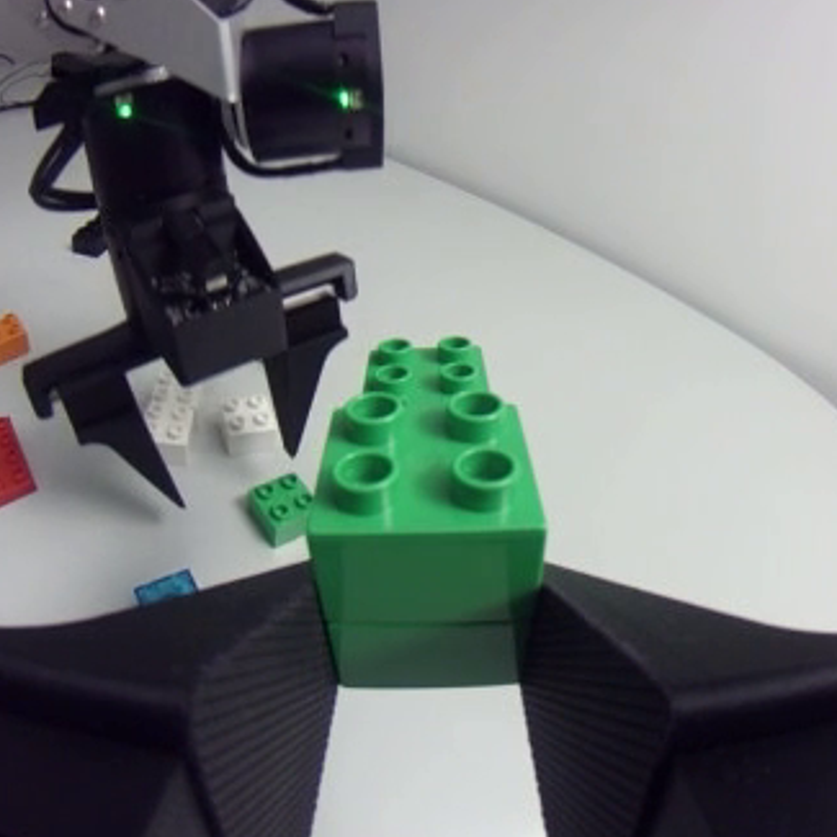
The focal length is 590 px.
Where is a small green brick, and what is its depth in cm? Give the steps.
Position in the image: (282, 498)
Edges: (270, 482), (297, 537)
Span in the image = √((297 - 270)² + (537 - 482)²) = 61 px
Actual span ≈ 3.4 cm
Distance = focal length × actual span / span in the image = 590 × 3.4 / 61 = 32.9 cm
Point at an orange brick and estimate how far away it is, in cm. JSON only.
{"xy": [1, 336], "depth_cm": 33.9}
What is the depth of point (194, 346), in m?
0.18
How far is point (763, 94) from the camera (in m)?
0.54
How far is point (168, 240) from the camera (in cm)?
18.7
